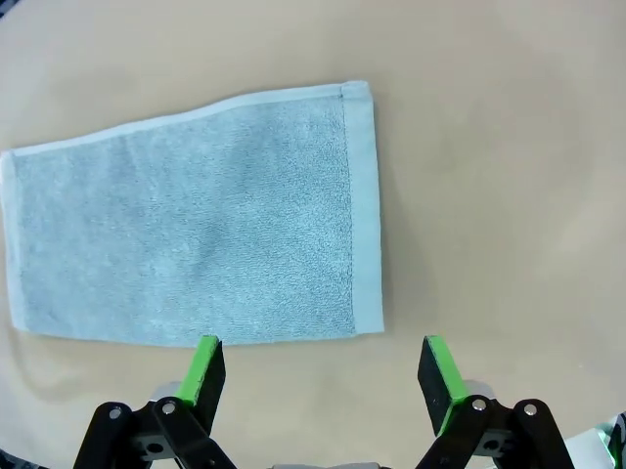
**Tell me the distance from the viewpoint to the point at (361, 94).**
approximately 8.3 in

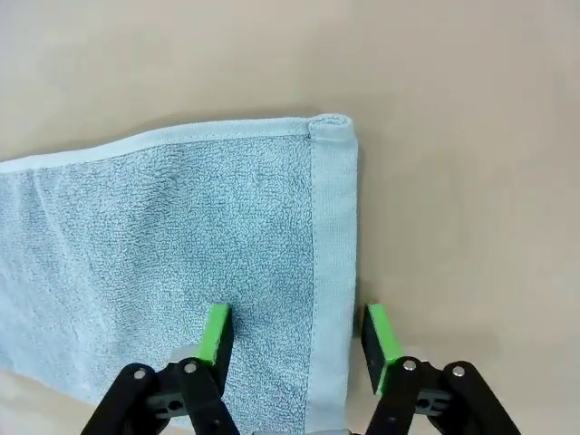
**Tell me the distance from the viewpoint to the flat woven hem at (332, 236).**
approximately 5.5 in

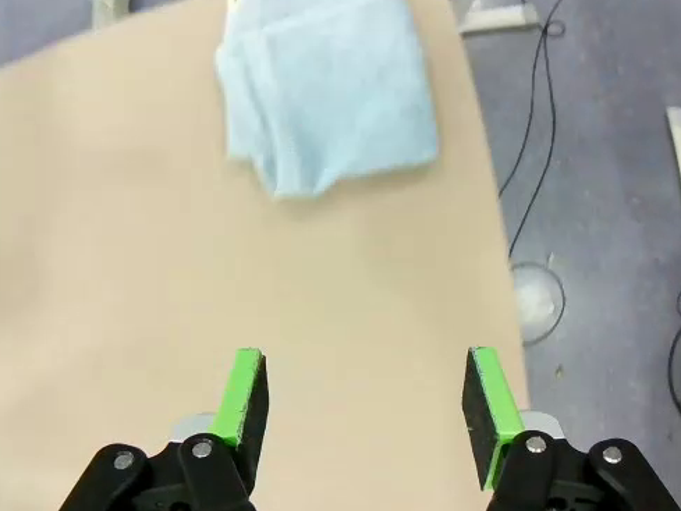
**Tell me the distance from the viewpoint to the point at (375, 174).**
approximately 17.8 in

